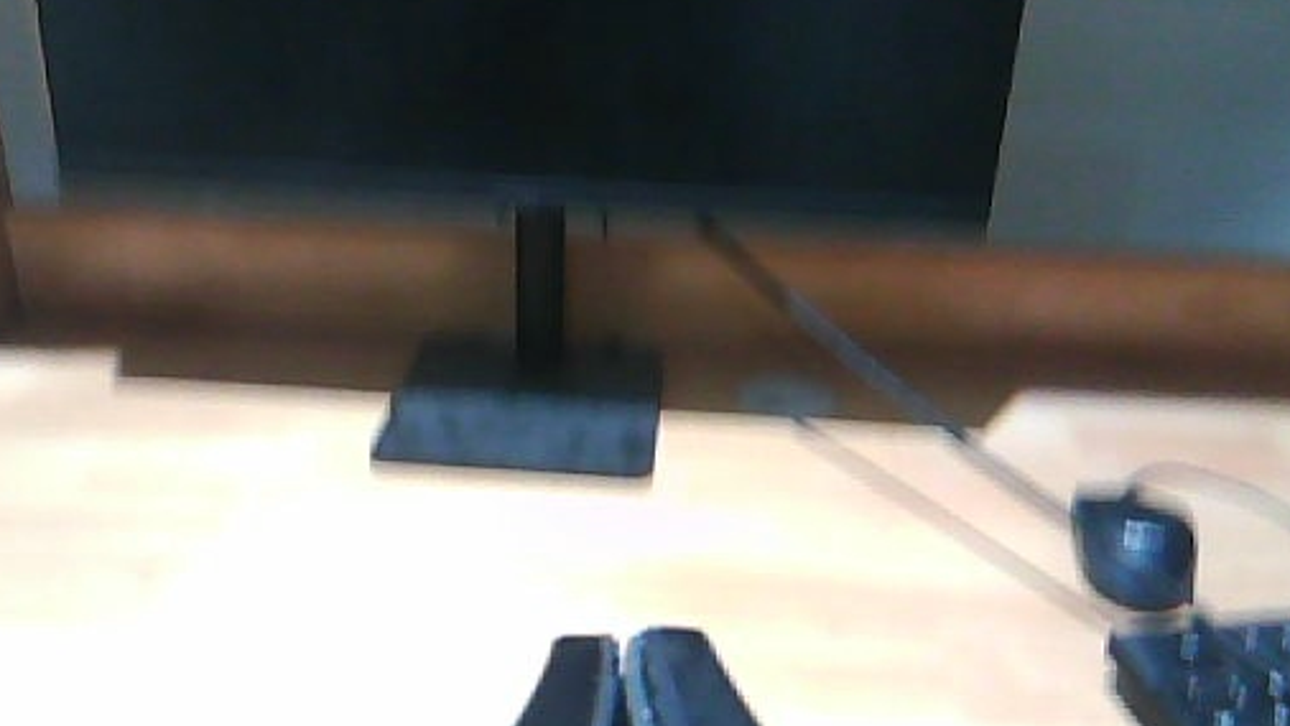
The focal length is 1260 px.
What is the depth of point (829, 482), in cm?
76.2
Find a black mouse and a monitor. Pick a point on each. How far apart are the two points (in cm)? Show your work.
Black mouse: pixel (1133, 546), depth: about 66.3 cm
Monitor: pixel (529, 29), depth: about 69.2 cm
Gap in the image plane: about 42.2 cm
Depth gap = 69.2 - 66.3 = 2.9 cm
Distance = sqrt(gap in the image plane^2 + depth gap^2) = sqrt(42.2^2 + 2.9^2) = 42.3 cm
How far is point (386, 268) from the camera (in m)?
0.910
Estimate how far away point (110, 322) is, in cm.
92.8
